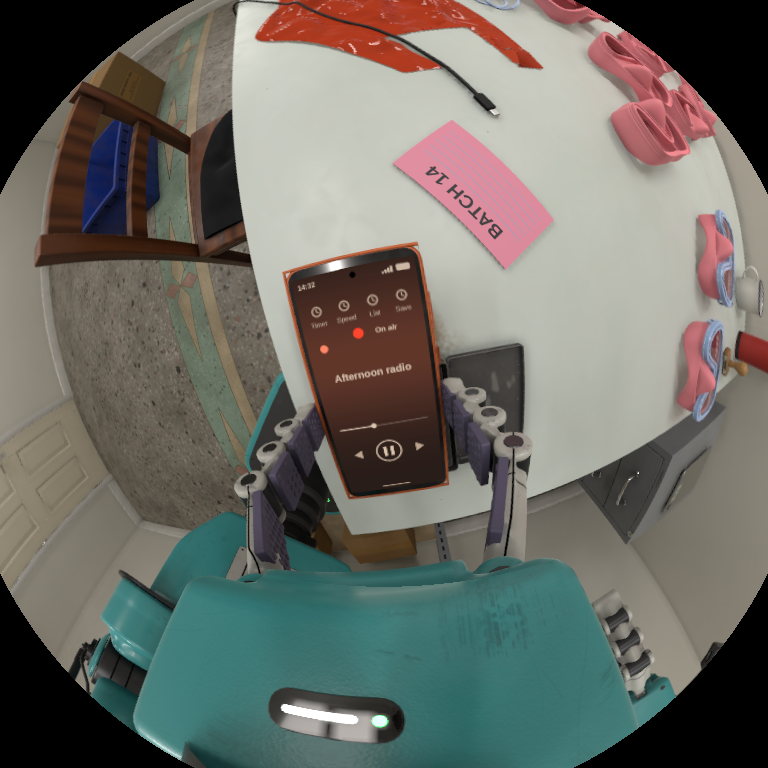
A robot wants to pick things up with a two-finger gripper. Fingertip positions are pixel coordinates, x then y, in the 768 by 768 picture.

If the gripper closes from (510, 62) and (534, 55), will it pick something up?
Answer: Yes

